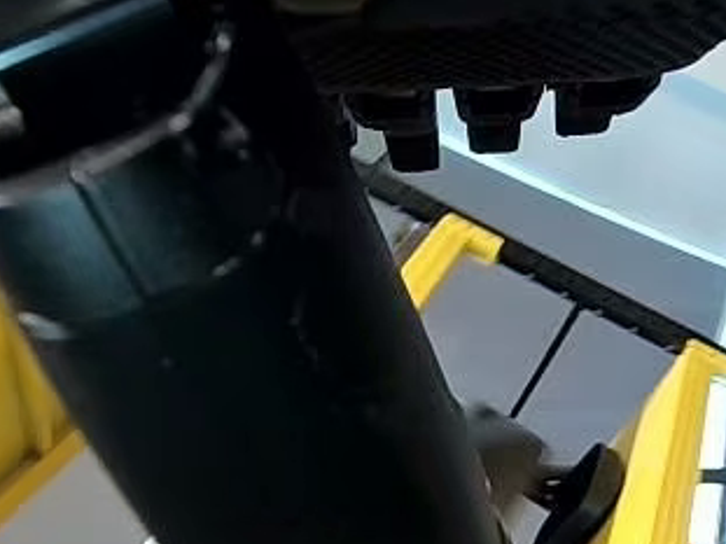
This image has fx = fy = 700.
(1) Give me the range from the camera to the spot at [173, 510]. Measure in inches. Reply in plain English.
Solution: The spot at [173, 510] lies at roughly 2.6 in from the camera.
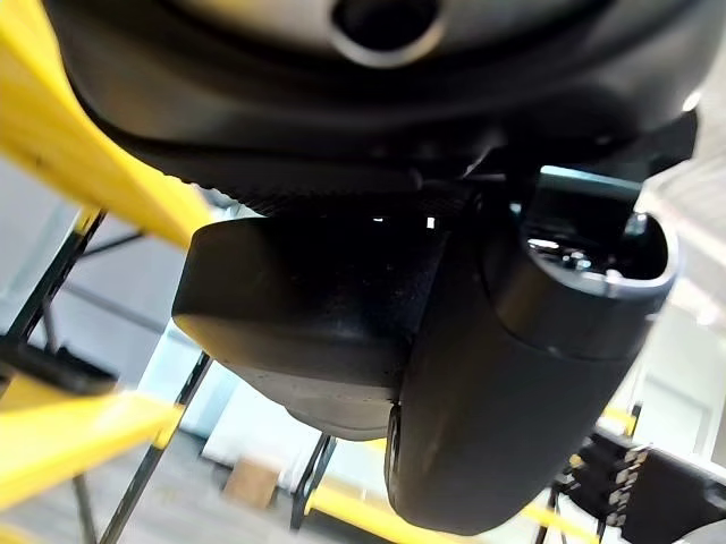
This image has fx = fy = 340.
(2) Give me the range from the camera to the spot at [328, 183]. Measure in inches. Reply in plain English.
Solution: The spot at [328, 183] lies at roughly 2.3 in from the camera.
